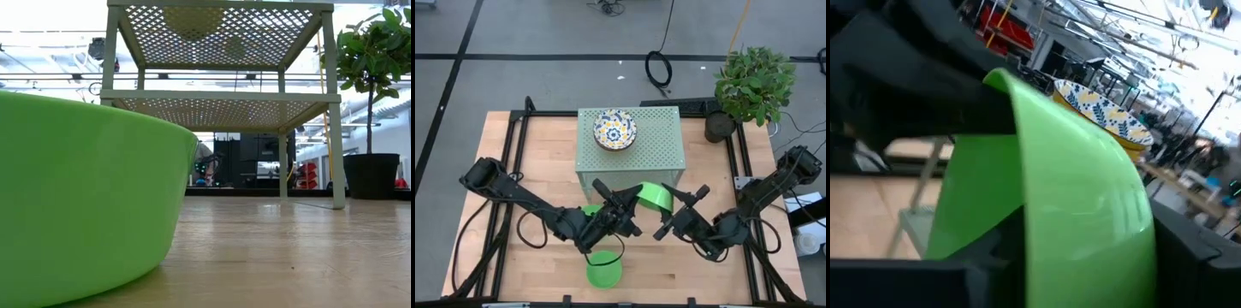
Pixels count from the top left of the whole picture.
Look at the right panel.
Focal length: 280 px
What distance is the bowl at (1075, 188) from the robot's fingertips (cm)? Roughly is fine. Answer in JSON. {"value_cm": 4}
